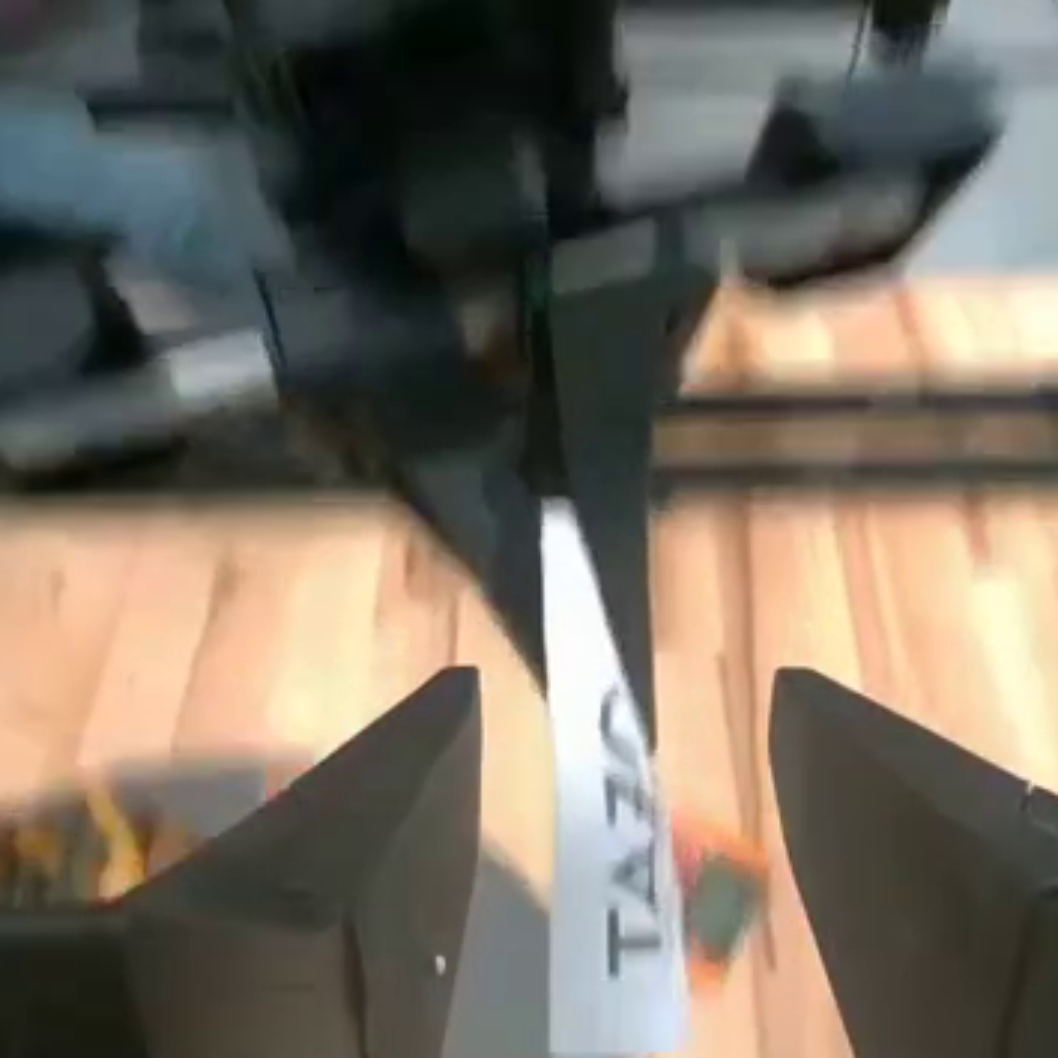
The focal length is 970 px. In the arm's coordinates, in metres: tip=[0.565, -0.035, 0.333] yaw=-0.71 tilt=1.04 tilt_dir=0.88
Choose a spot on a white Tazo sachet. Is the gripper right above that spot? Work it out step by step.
White Tazo sachet: at (623, 1002)
Where the gripper would land: (629, 812)
Offset right in the image ≈ -0.002 m
Offset up in the image ≈ -0.024 m
Image right, in the arm's axes = (cos(yaw), sin(yaw)) = (cos(-0.71), sin(-0.71)) = (0.758, -0.652)
Image up, in the arm's axes = (-sin(yaw), cos(yaw)) = (0.652, 0.758)
Move = offset right × image right + offset up × image up = -0.002 × (0.758, -0.652) + (-0.024) × (0.652, 0.758) = (-0.017, -0.017) m
Goal = tip + move = (0.565, -0.035) + (-0.017, -0.017) = (0.548, -0.052) m
Length of the move = √((-0.017)² + (-0.017)²) = 0.024 m
Lined up (within 0.02 m)? 0.024 ≥ 0.02, so no
